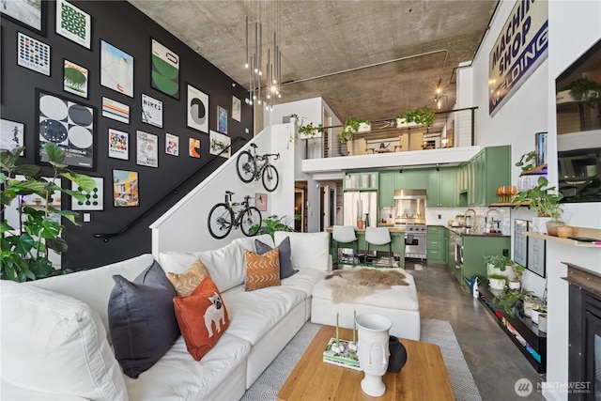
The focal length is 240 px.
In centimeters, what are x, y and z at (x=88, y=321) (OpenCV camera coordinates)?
(-79, 45, 91)

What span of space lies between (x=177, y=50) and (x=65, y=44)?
1.96 m

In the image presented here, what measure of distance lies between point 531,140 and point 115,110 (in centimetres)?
548

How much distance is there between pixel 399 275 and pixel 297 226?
4.08 meters

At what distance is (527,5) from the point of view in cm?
286

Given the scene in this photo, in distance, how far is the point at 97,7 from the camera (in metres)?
3.27

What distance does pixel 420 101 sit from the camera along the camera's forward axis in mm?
7266

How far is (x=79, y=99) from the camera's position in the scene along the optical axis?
3.03 metres

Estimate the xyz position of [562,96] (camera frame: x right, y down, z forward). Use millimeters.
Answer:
(1724, -685, 1609)

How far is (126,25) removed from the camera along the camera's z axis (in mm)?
3629

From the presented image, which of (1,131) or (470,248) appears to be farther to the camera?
(470,248)

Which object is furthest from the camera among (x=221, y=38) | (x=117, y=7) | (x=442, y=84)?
(x=442, y=84)

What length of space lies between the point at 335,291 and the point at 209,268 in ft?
4.31

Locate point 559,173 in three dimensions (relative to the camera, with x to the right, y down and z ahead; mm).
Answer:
(1765, -186, 1671)

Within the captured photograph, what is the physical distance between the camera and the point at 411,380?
1319mm

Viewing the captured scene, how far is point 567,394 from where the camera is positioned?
5.17 ft

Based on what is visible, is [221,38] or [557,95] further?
[221,38]

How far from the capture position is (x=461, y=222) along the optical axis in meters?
5.91

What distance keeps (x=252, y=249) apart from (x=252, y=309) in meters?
1.07

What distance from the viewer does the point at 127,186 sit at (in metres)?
3.57

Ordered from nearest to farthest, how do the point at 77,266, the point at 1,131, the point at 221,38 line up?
the point at 1,131 → the point at 77,266 → the point at 221,38

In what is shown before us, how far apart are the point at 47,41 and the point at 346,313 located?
4.42 meters

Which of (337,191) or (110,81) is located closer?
(110,81)
